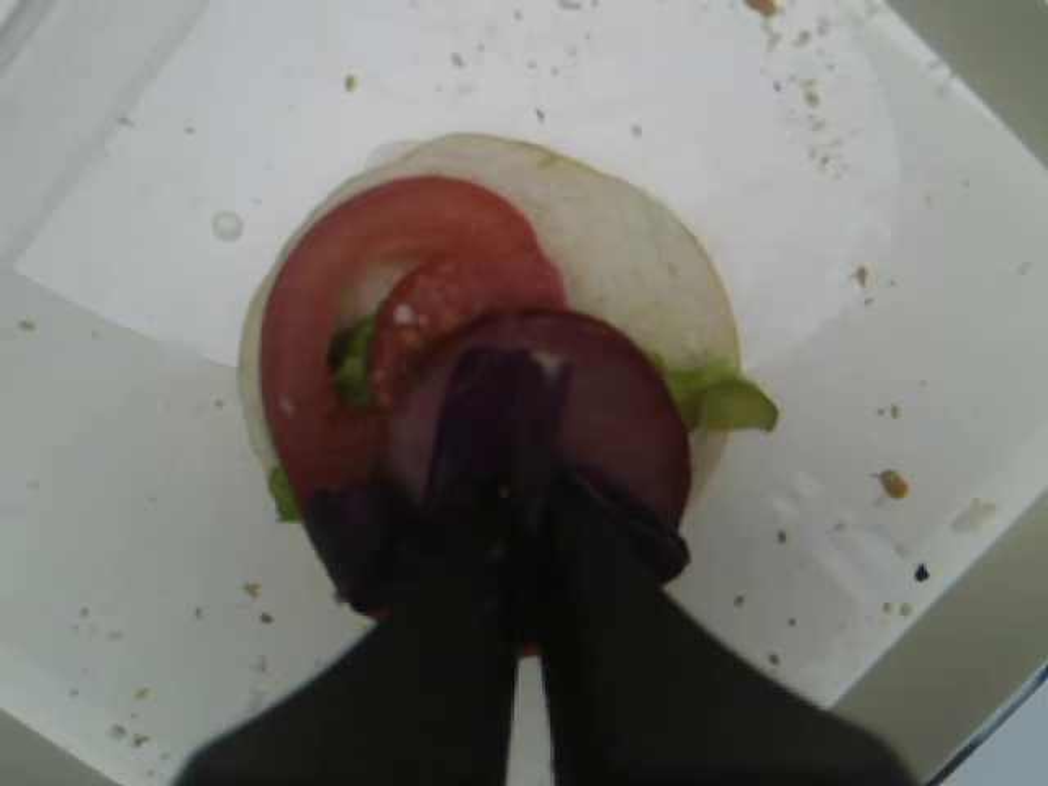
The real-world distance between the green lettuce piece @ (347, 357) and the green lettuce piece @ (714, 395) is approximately 2.7 in.
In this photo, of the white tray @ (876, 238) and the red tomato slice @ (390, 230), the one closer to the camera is the red tomato slice.
